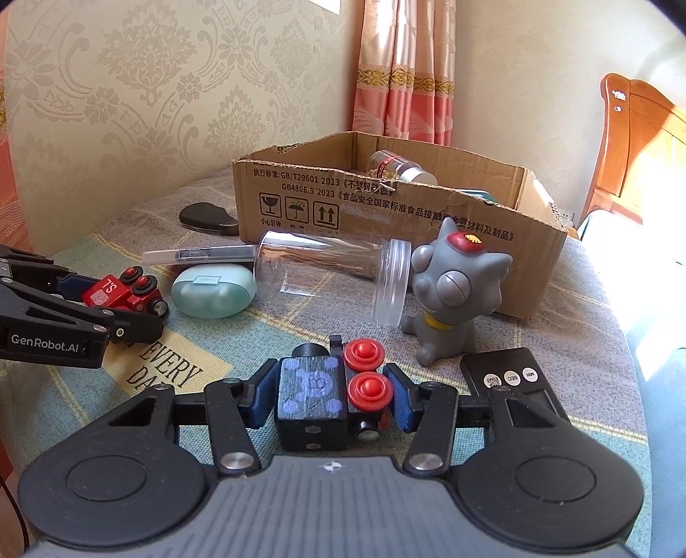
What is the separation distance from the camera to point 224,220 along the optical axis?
29.9cm

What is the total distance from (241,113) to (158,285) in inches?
15.89

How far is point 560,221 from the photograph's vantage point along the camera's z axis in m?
0.173

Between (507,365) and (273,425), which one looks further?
(507,365)

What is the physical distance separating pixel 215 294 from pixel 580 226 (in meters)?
1.384

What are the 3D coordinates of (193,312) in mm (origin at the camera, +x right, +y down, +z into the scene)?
(-90, 12, 197)

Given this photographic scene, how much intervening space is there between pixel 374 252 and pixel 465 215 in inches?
2.47

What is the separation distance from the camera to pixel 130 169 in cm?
33.8

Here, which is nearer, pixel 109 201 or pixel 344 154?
pixel 109 201

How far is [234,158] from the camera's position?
0.520 m

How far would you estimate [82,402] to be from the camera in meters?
0.138

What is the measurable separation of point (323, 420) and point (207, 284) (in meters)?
0.130

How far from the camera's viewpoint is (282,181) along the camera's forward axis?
227 mm

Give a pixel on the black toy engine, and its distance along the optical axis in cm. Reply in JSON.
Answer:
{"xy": [319, 393], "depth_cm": 11.4}

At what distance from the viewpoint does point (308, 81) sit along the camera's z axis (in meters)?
0.625

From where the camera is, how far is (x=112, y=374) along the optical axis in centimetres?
15.8

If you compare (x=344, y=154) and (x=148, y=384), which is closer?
(x=148, y=384)

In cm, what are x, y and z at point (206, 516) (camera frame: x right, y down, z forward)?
(-2.0, 3.6, 4.0)
